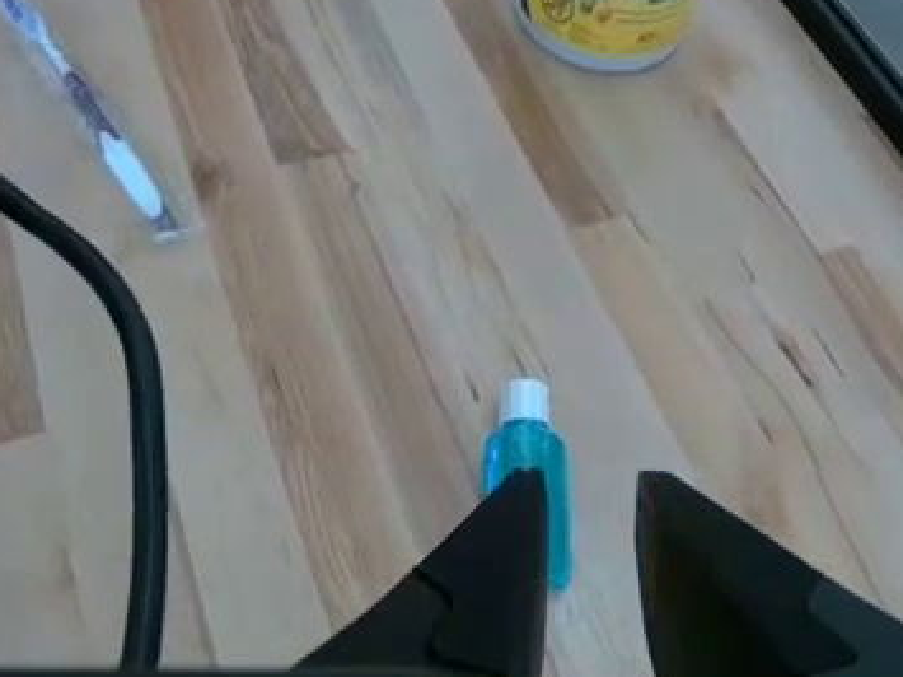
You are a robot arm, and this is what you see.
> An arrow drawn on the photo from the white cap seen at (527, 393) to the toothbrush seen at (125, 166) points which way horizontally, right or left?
Left.
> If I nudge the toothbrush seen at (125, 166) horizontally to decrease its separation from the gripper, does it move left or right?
Right.
